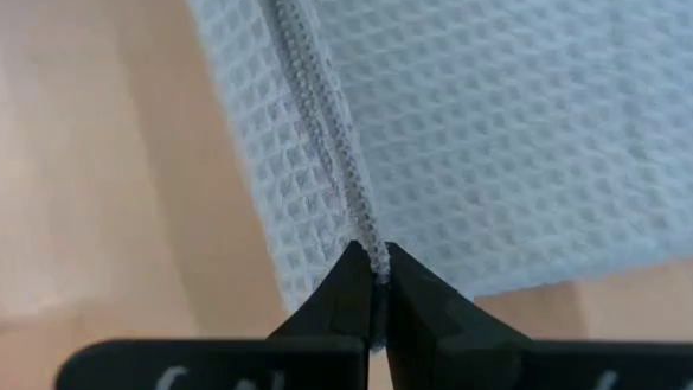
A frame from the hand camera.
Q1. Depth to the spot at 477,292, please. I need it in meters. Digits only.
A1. 0.124

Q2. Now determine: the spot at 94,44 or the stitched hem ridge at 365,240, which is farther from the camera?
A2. spot at 94,44

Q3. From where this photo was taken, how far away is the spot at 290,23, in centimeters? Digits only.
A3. 12.2

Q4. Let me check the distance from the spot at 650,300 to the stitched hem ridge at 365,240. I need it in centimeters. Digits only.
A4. 10.3

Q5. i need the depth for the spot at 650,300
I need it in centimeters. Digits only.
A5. 12.8

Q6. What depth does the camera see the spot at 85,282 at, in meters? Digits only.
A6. 0.145

